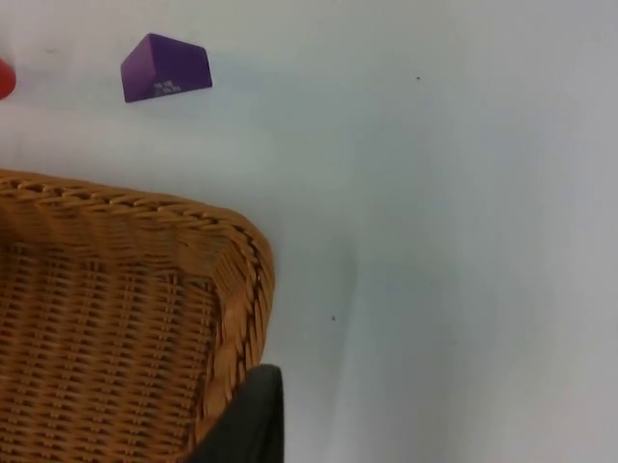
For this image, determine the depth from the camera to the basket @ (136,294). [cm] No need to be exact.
Approximately 36 centimeters.
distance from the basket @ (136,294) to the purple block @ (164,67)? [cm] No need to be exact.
roughly 14 centimeters
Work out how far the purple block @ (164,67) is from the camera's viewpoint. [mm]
370 millimeters from the camera.
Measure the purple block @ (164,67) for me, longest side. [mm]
Around 58 millimeters, longest side.
